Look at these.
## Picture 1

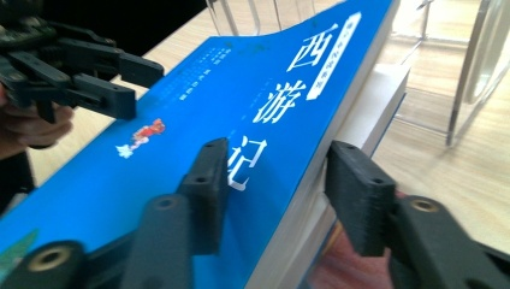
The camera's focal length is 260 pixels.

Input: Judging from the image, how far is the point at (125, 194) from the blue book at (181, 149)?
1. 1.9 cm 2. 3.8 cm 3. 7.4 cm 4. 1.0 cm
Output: 2
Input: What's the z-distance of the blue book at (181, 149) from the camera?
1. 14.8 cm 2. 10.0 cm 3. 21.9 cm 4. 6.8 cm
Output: 1
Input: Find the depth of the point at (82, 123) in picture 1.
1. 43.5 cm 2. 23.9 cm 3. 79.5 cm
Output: 1
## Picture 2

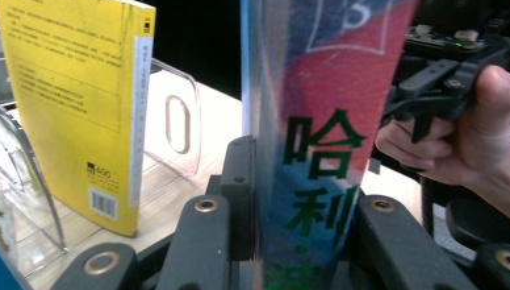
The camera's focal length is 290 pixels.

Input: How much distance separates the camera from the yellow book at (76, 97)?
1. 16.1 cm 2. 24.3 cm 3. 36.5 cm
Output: 2
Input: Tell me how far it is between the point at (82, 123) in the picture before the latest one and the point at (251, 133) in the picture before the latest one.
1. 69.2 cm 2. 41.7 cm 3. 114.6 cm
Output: 2
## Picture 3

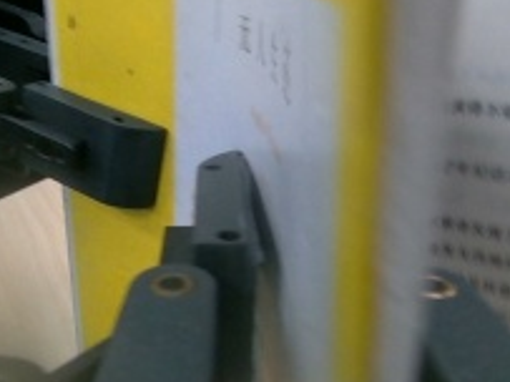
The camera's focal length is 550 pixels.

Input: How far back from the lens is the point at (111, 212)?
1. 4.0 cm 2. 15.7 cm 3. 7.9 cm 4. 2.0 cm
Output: 2
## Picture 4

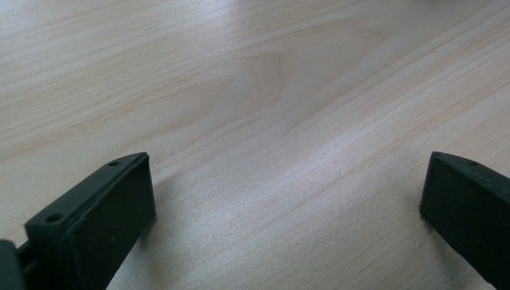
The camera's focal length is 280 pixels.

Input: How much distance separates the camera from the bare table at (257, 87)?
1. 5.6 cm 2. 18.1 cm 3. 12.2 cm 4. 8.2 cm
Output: 3
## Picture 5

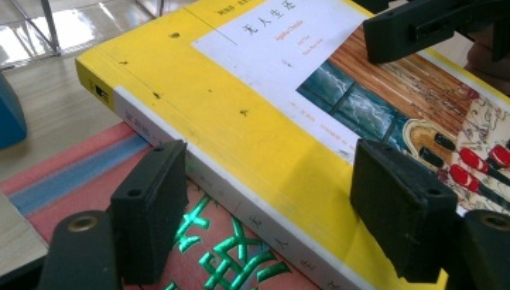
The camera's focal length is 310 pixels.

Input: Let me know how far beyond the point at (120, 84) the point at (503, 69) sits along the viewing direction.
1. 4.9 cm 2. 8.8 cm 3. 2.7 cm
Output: 2
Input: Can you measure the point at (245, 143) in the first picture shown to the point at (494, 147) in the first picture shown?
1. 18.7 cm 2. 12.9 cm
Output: 1
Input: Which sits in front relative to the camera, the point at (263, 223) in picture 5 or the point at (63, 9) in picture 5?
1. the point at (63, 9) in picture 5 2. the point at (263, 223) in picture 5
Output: 2
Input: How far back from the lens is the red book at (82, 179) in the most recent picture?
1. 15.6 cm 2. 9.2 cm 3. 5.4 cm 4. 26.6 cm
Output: 2
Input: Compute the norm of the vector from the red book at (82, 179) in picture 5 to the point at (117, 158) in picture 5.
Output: 1.2 cm
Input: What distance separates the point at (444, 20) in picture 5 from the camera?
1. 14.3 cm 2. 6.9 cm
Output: 1
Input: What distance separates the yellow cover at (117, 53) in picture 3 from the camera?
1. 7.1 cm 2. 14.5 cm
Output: 2
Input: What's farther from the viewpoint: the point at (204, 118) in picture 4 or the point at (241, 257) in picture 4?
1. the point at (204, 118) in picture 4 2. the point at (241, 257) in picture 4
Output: 1
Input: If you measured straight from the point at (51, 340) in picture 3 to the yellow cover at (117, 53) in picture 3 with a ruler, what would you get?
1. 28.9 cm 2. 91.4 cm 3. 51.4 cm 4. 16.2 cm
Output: 1
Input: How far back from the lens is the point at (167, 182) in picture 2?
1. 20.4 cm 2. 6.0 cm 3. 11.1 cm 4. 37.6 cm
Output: 4
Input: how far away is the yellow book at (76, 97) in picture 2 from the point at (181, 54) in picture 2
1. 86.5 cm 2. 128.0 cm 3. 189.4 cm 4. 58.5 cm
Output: 2
